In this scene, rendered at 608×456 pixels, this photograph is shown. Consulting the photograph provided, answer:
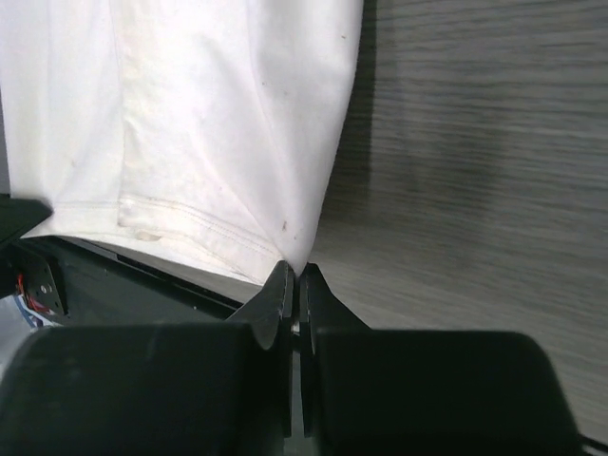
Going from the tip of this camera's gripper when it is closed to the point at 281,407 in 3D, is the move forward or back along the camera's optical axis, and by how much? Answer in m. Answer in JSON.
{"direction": "back", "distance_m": 0.086}

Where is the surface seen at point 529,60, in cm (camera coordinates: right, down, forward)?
(6.9, -5.2, 11.4)

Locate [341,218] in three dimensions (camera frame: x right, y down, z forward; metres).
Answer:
(0.017, -0.004, 0.171)

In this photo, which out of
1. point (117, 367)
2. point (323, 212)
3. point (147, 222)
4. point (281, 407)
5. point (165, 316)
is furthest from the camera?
point (165, 316)

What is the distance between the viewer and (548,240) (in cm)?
12.8

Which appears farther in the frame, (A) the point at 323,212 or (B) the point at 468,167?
(A) the point at 323,212

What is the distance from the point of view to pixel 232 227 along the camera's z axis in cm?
18.7

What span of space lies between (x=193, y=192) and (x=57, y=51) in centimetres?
14.1

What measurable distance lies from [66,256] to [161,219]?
0.662 ft

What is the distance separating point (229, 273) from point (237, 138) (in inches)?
2.78

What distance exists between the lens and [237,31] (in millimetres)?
161

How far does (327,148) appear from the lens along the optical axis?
0.149 meters

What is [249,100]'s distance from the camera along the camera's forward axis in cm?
16.7

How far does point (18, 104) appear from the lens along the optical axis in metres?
0.270

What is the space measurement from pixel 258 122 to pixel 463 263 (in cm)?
10.6

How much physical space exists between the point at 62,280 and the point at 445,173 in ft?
1.254

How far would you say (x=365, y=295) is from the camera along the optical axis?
179 mm

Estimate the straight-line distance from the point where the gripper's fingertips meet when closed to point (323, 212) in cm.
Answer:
3.8

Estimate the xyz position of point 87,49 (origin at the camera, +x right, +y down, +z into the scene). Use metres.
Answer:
(-0.130, -0.106, 0.220)

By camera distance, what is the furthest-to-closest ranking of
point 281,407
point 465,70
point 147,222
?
point 147,222, point 465,70, point 281,407

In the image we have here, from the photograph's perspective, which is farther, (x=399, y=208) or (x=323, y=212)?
(x=323, y=212)

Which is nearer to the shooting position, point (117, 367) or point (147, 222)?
point (117, 367)

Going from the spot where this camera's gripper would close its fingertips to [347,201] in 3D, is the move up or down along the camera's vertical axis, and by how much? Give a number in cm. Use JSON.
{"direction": "up", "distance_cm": 2.9}

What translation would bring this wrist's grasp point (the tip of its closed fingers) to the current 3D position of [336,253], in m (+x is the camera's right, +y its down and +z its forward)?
(0.018, -0.006, 0.030)

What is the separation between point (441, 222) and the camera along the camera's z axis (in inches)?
5.78

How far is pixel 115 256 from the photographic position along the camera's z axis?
0.304m

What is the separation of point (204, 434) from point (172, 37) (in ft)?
0.643
